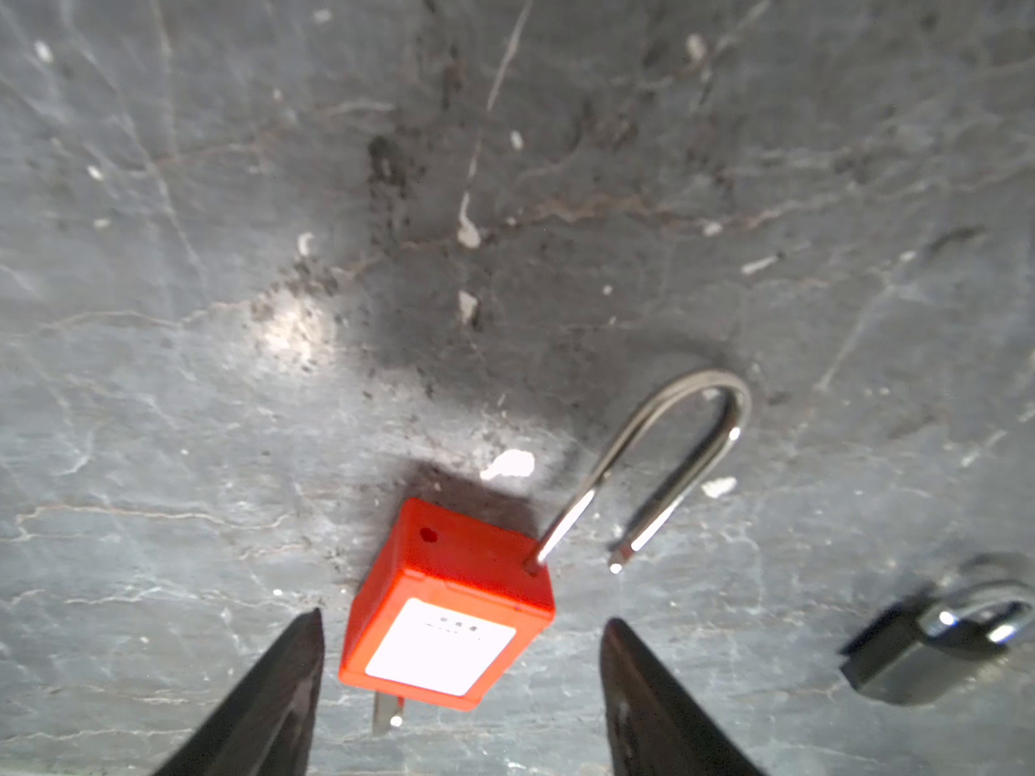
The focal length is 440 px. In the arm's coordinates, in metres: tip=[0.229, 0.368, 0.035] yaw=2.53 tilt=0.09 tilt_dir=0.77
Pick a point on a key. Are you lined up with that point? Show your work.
Key: at (388, 712)
Where the gripper would land: (456, 613)
Offset right in the image ≈ -0.021 m
Offset up in the image ≈ -0.064 m
Image right, in the arm's axes = (cos(yaw), sin(yaw)) = (cos(2.53), sin(2.53)) = (-0.819, 0.574)
Image up, in the arm's axes = (-sin(yaw), cos(yaw)) = (-0.574, -0.819)
Move = offset right × image right + offset up × image up = -0.021 × (-0.819, 0.574) + (-0.064) × (-0.574, -0.819) = (0.054, 0.040) m
Goal = tip + move = (0.229, 0.368) + (0.054, 0.040) = (0.283, 0.408) m
Distance to move = √(0.054² + 0.040²) = 0.067 m
Lined up (within 0.02 m)? 0.067 ≥ 0.02, so no
